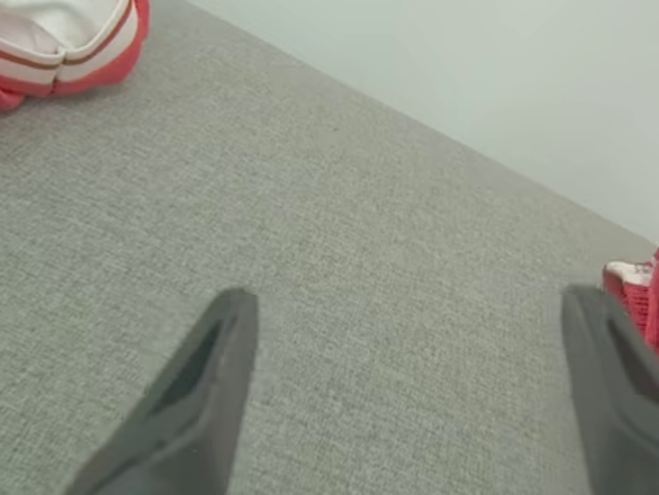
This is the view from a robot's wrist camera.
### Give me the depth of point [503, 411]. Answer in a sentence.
That's 10.3 inches.

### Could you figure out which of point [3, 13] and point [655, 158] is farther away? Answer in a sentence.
It would be point [655, 158].

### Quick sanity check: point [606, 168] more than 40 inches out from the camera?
No

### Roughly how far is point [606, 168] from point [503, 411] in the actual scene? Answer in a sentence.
They're about 16.4 inches apart.

